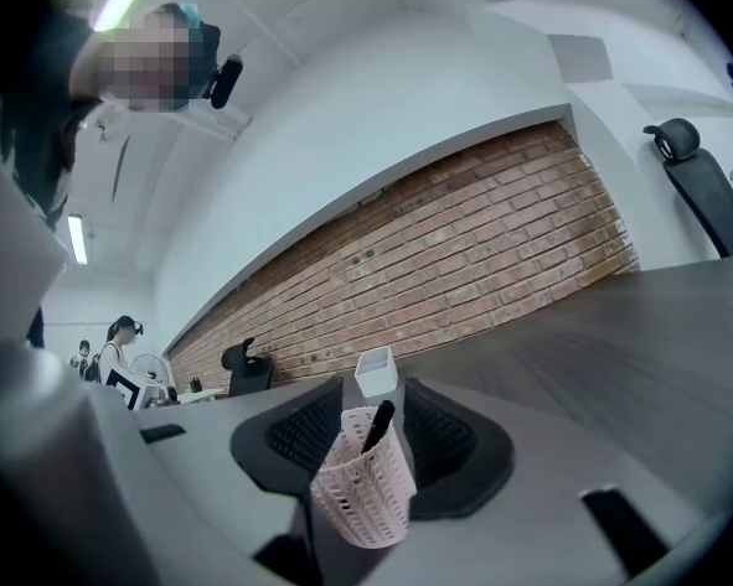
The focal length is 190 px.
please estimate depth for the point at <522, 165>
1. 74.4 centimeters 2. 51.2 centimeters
2. 51.2 centimeters
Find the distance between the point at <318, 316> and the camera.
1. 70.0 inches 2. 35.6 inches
2. 35.6 inches
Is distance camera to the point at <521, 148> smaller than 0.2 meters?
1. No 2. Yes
1. No
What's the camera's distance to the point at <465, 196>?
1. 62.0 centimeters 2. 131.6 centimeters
1. 62.0 centimeters
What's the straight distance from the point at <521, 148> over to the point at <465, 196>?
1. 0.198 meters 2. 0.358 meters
2. 0.358 meters
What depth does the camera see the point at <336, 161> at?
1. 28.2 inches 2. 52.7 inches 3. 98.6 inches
1. 28.2 inches
